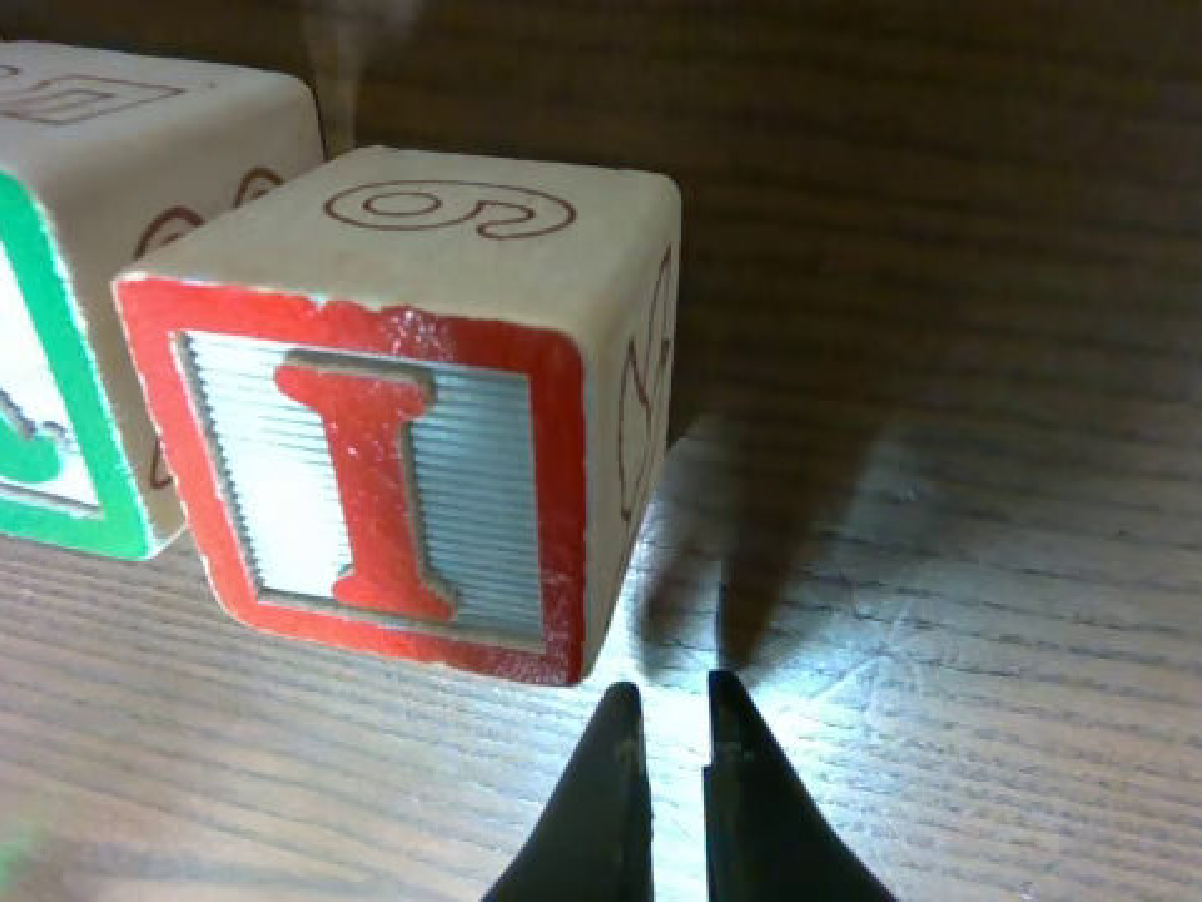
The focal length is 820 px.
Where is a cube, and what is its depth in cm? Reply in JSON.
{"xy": [399, 334], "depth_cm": 4.6}
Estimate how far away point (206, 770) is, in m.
0.137
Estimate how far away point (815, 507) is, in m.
0.083
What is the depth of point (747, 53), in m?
0.062
